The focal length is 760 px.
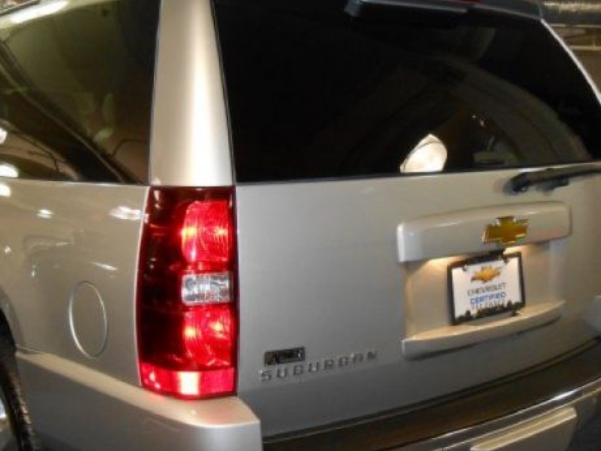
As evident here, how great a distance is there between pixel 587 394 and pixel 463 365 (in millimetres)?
415

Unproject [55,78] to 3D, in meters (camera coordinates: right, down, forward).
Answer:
(-0.68, -0.41, 2.09)

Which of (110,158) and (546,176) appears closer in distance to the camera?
(110,158)

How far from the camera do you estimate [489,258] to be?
2.06m

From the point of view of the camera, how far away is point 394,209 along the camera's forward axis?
1859 mm

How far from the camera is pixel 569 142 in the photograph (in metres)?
2.47

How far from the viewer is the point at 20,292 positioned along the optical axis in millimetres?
1953

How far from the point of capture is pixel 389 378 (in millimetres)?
1904

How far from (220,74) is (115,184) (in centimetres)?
35

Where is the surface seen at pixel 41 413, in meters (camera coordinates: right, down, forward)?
(-0.68, 0.50, 1.92)

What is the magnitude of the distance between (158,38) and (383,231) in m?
0.70

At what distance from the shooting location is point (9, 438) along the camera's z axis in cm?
219

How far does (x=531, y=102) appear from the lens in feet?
7.90

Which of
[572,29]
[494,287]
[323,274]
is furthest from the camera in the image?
[572,29]

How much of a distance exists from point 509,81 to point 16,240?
4.93 feet

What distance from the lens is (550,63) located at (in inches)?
100.0

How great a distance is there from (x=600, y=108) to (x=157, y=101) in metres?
1.58

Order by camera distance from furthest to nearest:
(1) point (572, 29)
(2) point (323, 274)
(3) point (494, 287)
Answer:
(1) point (572, 29) → (3) point (494, 287) → (2) point (323, 274)

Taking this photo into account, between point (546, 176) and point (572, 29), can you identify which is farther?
point (572, 29)

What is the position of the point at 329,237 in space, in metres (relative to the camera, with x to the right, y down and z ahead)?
(0.06, 0.03, 1.75)

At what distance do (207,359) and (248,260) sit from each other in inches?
9.2

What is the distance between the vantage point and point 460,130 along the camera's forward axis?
2110 millimetres

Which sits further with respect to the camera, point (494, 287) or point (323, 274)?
point (494, 287)
